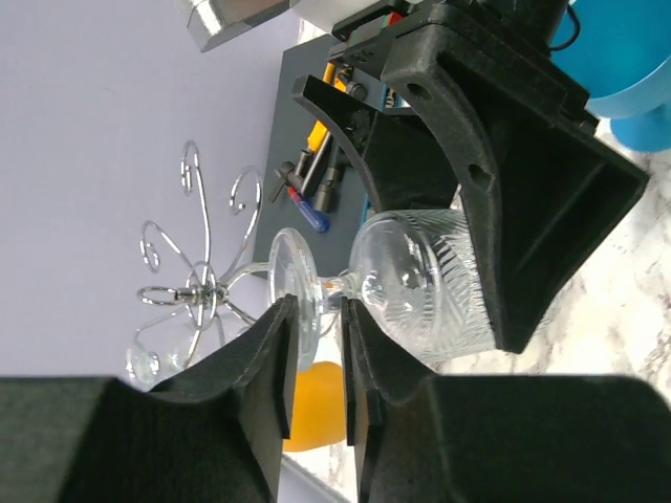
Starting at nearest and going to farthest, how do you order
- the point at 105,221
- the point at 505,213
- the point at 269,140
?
1. the point at 505,213
2. the point at 105,221
3. the point at 269,140

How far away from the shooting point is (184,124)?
712 millimetres

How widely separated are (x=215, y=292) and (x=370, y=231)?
0.192 metres

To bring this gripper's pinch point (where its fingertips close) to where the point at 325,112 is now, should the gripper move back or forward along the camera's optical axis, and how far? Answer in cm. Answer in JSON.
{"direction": "forward", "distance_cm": 4.0}

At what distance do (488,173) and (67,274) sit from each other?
0.673m

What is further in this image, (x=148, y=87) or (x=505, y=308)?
(x=148, y=87)

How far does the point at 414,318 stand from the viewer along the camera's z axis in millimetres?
159

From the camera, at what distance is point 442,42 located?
10.4 centimetres

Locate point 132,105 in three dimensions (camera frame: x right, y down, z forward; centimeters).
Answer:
(-33.2, -24.4, 65.6)

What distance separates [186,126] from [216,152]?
0.068m

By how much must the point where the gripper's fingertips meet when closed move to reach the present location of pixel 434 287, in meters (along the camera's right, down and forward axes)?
(0.043, -0.007, 0.007)

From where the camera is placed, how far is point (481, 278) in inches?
5.88

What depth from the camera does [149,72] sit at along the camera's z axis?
66.8 centimetres

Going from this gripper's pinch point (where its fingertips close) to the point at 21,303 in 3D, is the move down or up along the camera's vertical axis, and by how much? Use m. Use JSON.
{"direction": "down", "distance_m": 0.048}

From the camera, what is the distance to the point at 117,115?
644 mm

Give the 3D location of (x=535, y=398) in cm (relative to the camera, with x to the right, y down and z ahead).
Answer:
(1.6, 1.1, 3.3)

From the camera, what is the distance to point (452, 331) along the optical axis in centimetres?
16.1

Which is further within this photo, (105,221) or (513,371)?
(105,221)

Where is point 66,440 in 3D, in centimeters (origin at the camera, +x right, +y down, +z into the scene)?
(-2.1, 1.4, 3.1)

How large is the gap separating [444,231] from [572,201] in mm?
48

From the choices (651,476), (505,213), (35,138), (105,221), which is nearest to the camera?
(651,476)

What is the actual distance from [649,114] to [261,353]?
0.432 metres

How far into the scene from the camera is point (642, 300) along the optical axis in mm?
379

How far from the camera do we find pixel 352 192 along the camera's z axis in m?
0.615

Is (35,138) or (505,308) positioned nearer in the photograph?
(505,308)

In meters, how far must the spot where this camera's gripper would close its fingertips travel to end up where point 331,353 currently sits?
0.556

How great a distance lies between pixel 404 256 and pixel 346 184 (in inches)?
18.60
